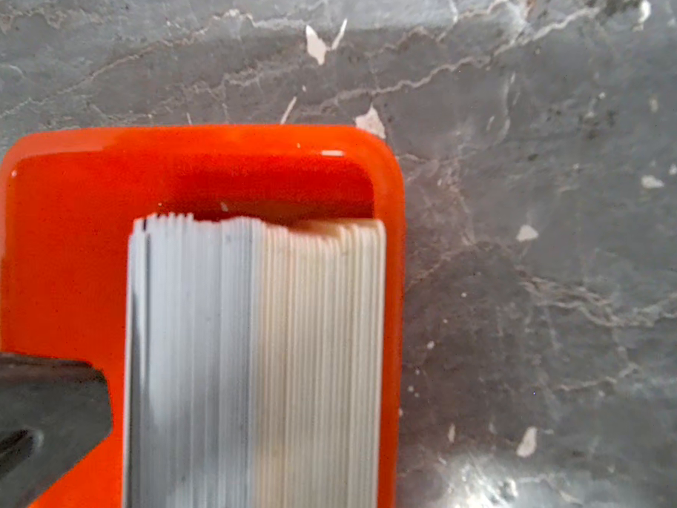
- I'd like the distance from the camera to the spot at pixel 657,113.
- 0.100 m
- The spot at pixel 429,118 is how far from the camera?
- 0.119 m
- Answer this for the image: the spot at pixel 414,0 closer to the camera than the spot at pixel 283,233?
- No
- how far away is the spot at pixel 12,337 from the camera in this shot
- 0.119 m
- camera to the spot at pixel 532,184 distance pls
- 0.111 m
